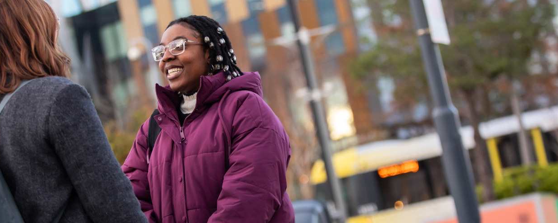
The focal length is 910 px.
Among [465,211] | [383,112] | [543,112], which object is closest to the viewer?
[465,211]

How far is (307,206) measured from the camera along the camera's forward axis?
1153 cm

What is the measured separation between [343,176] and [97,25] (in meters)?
19.6

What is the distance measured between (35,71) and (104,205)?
0.49 meters

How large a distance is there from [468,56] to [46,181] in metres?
21.1

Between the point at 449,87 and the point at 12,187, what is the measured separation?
70.8 feet

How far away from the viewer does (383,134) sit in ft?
132

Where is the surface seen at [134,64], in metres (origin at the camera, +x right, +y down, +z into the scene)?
(-7.47, -2.46, 46.83)

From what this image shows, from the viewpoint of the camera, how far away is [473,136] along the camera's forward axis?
2251 centimetres

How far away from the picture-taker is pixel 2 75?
2.74 metres

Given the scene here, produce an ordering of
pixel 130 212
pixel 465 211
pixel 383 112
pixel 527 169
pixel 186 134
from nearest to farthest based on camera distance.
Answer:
pixel 130 212 < pixel 186 134 < pixel 465 211 < pixel 527 169 < pixel 383 112

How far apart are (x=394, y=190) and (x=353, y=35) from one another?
11809 millimetres

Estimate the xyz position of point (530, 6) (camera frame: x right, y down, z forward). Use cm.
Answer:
(652, -274, 2374)

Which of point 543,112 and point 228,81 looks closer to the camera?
point 228,81

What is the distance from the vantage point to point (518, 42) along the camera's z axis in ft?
76.9

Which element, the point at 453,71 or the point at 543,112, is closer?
the point at 453,71

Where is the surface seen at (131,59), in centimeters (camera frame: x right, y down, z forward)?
(-760, -268, 4660)

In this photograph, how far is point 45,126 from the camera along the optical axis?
102 inches

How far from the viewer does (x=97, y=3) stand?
1903 inches

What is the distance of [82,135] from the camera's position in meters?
2.61

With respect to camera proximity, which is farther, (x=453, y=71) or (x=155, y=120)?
(x=453, y=71)

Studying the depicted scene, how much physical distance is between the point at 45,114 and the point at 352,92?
3967 centimetres

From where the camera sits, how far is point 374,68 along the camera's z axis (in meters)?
24.1
